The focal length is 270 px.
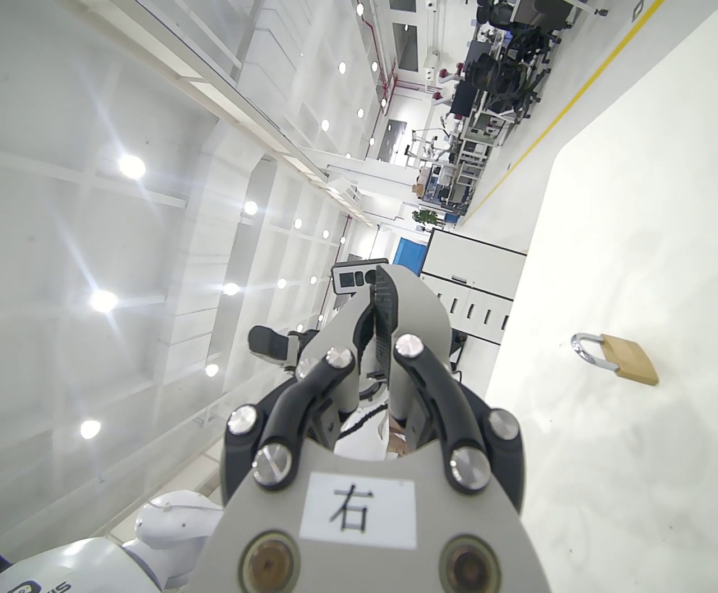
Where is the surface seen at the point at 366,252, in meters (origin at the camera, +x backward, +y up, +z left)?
(-6.782, 0.735, -0.022)

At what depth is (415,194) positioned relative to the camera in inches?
212.07

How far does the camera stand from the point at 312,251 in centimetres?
619.1

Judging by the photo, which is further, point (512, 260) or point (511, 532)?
point (512, 260)

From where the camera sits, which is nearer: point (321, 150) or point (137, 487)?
point (137, 487)

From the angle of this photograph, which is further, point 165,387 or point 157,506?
point 165,387

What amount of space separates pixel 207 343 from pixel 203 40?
12.371 ft

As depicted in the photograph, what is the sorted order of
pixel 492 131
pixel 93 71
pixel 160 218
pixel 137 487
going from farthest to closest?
pixel 492 131 → pixel 137 487 → pixel 160 218 → pixel 93 71

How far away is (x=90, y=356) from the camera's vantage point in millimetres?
2580

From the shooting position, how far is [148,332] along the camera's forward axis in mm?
3151

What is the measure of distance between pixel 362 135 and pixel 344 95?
1.17 m

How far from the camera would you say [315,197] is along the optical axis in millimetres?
5676

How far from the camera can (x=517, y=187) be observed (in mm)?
3387

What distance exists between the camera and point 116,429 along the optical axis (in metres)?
2.98

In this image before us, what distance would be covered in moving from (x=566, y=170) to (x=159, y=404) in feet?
15.72

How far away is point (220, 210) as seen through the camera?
11.590 ft

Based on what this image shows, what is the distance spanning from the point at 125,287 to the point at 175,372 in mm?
1463

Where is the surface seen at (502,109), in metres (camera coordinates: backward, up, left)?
(-4.049, 2.645, -2.090)

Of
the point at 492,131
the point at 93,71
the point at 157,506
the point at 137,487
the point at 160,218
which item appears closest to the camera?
the point at 157,506

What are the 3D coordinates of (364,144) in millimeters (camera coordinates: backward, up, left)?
(-6557, 3374, 34)

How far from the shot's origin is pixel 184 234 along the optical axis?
3.22 m

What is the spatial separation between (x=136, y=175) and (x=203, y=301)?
5.821ft

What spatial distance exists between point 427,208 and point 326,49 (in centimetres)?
369.2
